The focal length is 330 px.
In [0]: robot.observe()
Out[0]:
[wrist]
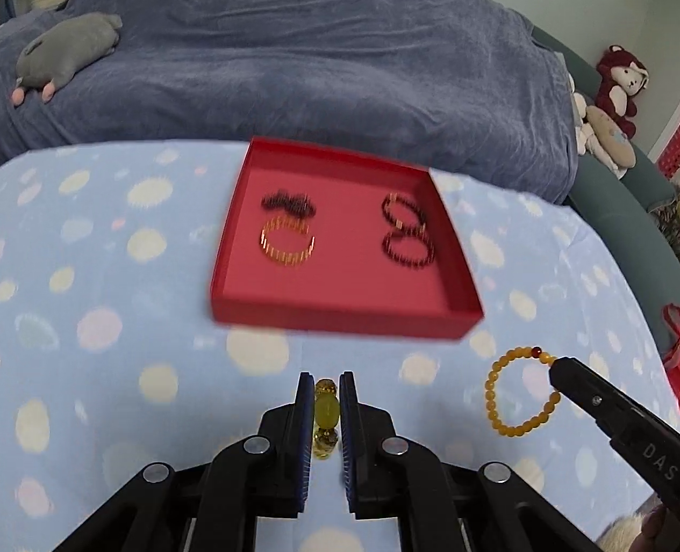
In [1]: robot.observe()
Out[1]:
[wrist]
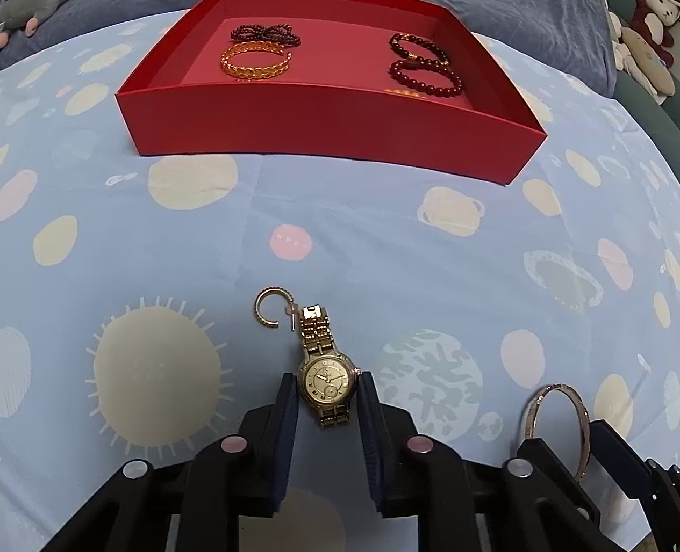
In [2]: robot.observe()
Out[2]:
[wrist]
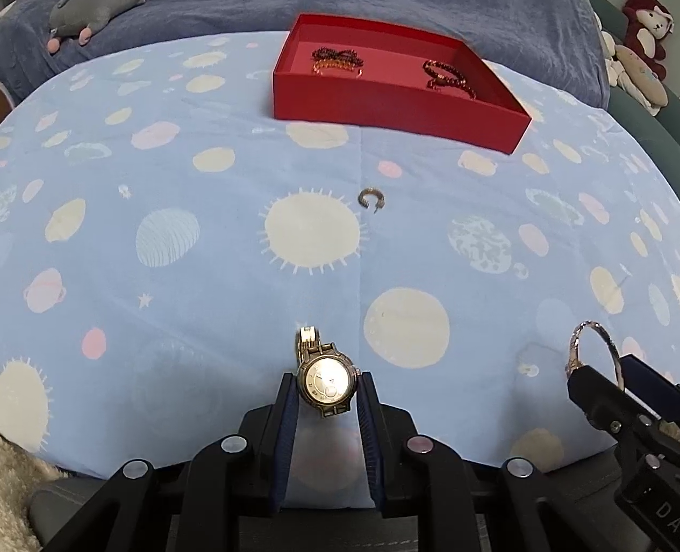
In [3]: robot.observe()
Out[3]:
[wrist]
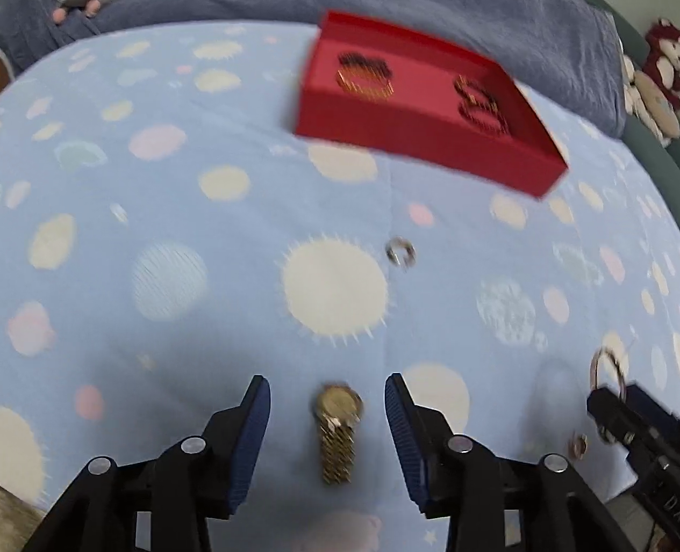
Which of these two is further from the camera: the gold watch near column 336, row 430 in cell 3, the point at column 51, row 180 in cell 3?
My answer is the point at column 51, row 180 in cell 3.
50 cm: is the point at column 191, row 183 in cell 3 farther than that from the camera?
no
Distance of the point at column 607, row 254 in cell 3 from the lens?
Maybe 27.2 cm.
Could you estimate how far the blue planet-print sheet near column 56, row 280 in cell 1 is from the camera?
Close to 12.5 cm.
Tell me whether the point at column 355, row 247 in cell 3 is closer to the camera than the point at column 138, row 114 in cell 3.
yes
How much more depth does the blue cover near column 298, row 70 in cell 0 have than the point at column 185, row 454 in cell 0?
By about 62.7 cm.
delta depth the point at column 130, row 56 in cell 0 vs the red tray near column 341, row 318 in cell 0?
The gap is 50.0 cm.
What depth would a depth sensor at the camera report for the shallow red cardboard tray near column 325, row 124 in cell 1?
That's 15.9 cm.
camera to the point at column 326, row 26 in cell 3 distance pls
Somewhere near 34.0 cm.
